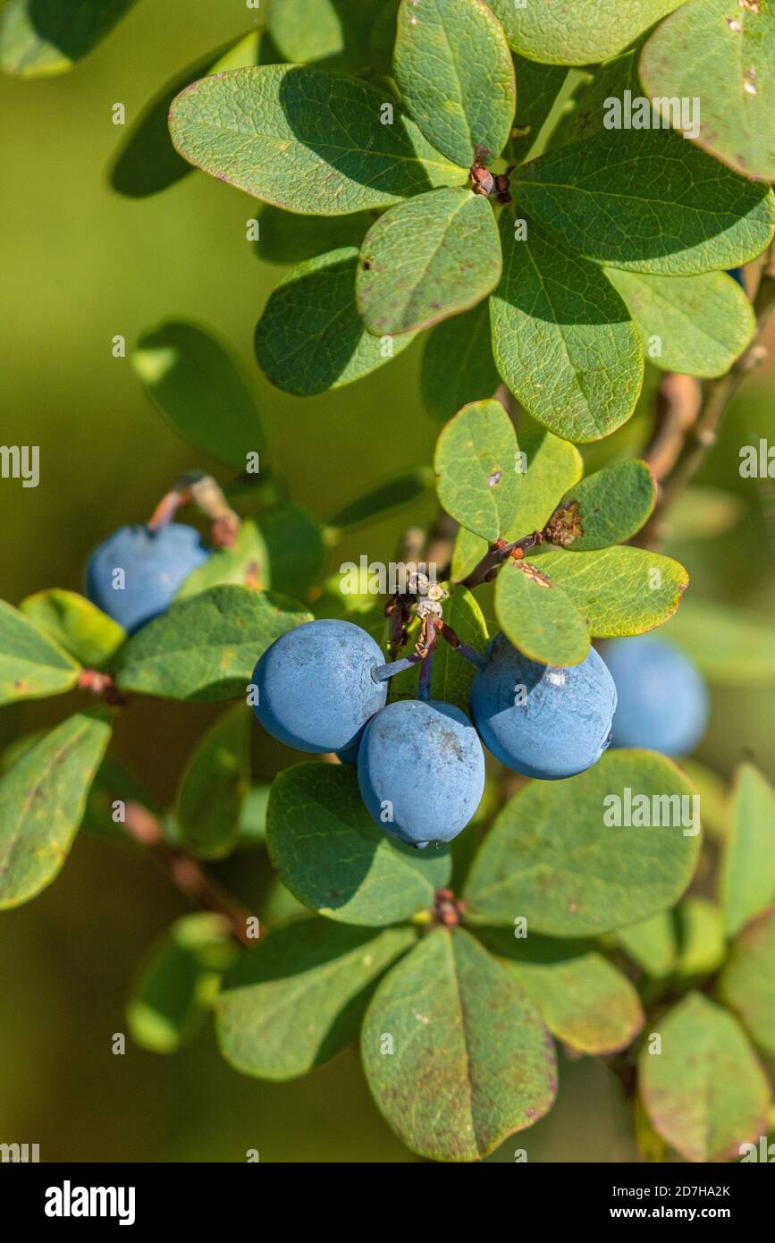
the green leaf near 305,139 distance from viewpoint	10 cm.
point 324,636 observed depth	9 cm.
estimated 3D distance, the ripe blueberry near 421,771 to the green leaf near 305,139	4 cm.
